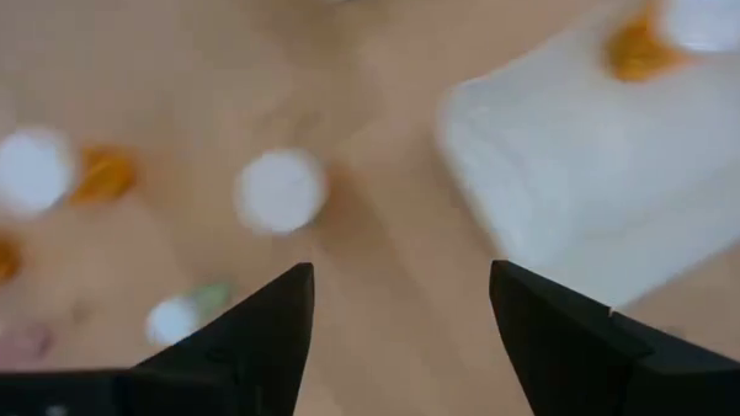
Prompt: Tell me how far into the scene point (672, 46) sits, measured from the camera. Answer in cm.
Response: Estimated at 20.9 cm.

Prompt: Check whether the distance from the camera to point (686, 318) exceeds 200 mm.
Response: yes

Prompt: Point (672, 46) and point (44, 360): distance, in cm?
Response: Somewhere around 46.7 cm.

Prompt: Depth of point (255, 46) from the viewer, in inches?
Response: Roughly 10.9 in.

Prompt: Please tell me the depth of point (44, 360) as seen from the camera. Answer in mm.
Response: Depth: 303 mm.

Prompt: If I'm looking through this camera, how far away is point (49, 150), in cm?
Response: I'd say 22.2 cm.

